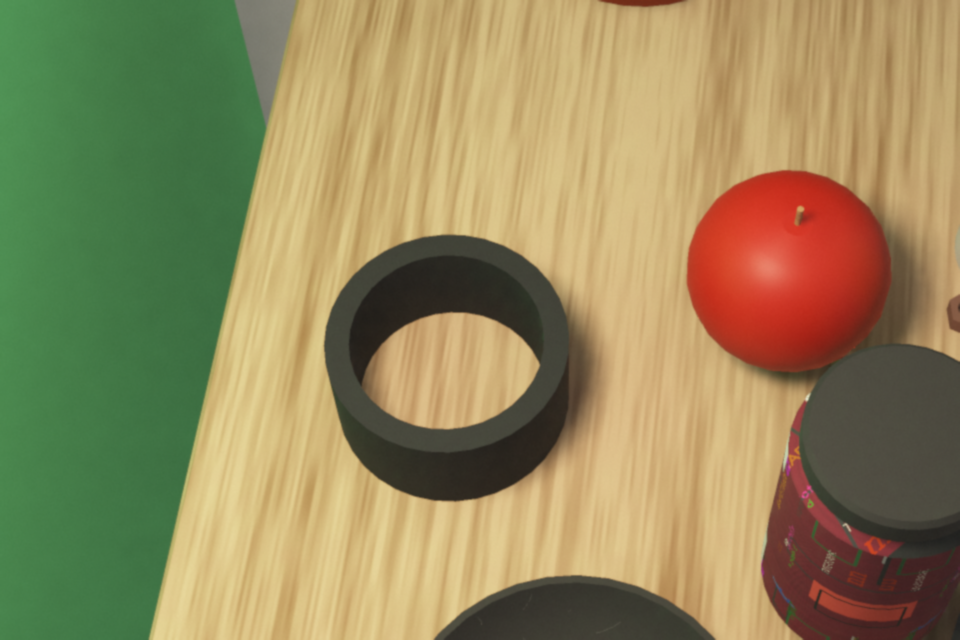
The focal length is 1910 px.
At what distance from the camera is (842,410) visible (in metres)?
0.629

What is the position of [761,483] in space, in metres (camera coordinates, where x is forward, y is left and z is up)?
(0.758, -0.112, -0.065)

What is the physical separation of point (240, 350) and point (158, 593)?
1.913 feet

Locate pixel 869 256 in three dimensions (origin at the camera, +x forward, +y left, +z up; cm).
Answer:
(73.2, -14.9, 2.4)

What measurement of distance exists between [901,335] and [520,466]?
6.68 inches

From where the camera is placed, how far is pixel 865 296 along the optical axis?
731mm

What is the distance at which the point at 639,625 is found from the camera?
71.2 centimetres

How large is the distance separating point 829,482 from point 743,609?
131mm

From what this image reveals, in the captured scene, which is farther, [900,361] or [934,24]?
[934,24]

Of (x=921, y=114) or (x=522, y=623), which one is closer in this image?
(x=522, y=623)

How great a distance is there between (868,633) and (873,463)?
0.326 feet

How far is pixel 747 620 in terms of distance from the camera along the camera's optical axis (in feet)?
2.400

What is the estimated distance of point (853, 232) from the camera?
730 millimetres

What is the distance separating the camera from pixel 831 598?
673 millimetres

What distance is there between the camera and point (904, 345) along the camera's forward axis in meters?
0.640

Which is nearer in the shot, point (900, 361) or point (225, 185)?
point (900, 361)

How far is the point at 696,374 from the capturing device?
30.79 inches
